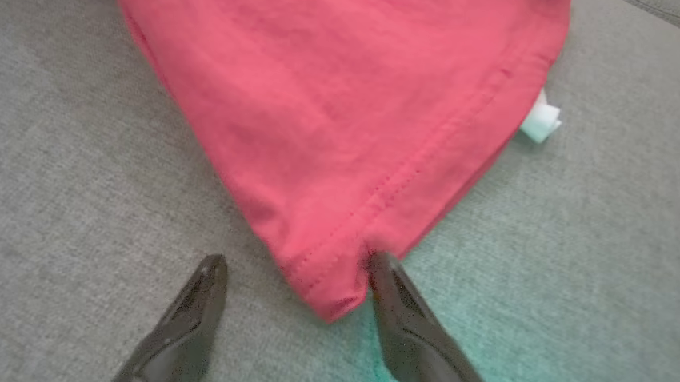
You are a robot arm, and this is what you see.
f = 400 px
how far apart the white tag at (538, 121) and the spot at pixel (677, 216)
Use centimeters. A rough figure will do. 6
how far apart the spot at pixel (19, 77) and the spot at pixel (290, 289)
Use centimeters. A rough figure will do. 11
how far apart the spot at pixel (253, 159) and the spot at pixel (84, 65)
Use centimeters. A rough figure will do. 7
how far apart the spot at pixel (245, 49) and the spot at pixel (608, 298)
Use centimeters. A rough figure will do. 13
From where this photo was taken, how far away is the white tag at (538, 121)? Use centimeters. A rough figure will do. 15
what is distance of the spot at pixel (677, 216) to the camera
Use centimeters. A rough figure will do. 15
